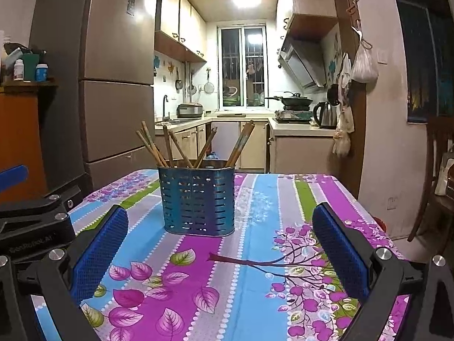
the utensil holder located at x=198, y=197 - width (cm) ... 14.1
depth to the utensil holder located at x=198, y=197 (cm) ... 41.6
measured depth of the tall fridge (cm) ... 78.9
